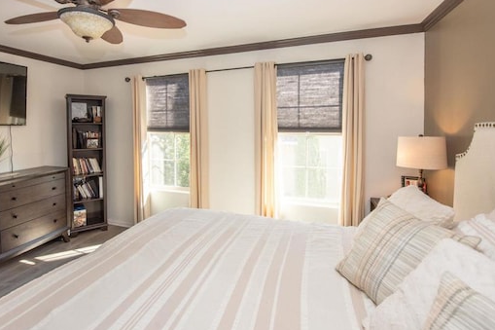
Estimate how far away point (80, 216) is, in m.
3.561
